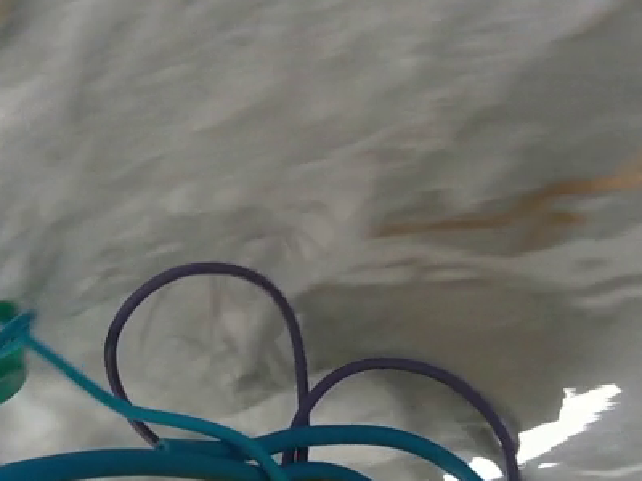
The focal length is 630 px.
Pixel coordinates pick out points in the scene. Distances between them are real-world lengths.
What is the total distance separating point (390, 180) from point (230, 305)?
36mm

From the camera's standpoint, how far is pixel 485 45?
0.08m

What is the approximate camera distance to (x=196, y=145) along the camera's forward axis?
10.0 cm

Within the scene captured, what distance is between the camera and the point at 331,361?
0.10 metres

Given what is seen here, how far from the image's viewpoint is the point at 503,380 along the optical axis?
98 mm

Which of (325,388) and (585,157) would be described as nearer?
(585,157)

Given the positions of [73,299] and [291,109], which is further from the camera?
[73,299]

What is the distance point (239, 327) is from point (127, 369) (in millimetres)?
27

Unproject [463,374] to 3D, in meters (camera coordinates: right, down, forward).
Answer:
(0.022, 0.021, 0.099)

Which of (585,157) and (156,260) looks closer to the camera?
(585,157)

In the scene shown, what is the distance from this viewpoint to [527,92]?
84mm

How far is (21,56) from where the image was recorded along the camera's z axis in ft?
0.34

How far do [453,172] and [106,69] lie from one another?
57 millimetres

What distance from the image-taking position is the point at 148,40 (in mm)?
97

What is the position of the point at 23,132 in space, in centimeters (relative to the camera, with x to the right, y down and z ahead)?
(-5.2, -1.9, 10.8)

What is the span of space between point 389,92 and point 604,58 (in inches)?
1.07

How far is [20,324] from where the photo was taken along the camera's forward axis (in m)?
0.12

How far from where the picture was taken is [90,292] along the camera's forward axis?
0.378 feet

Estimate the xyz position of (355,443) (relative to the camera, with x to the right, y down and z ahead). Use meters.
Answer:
(0.005, 0.032, 0.096)

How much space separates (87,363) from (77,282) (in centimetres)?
1.7
